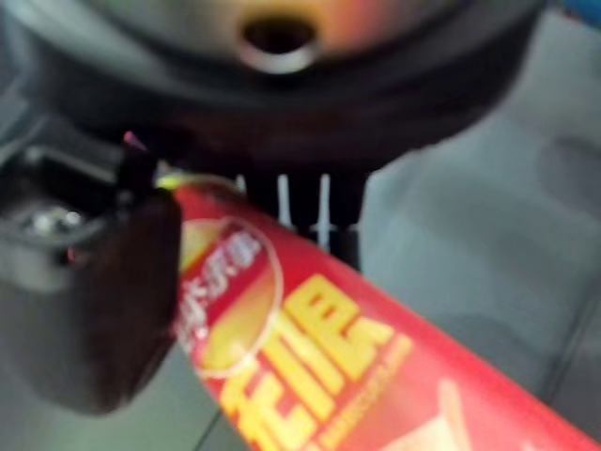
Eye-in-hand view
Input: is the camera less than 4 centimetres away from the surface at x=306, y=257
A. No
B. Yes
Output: A. No
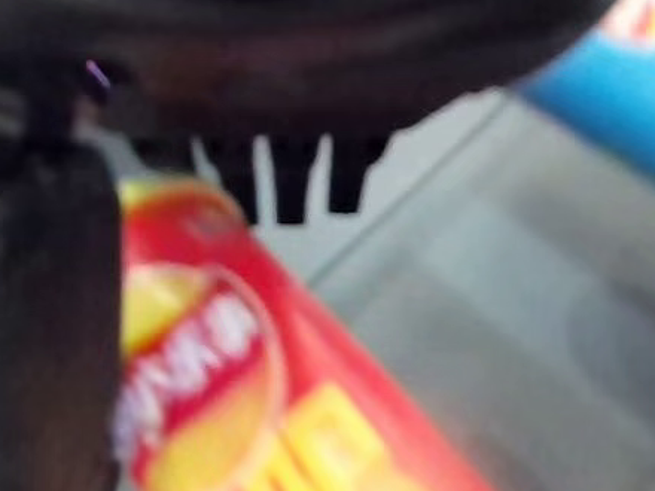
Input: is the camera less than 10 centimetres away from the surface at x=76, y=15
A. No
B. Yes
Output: B. Yes
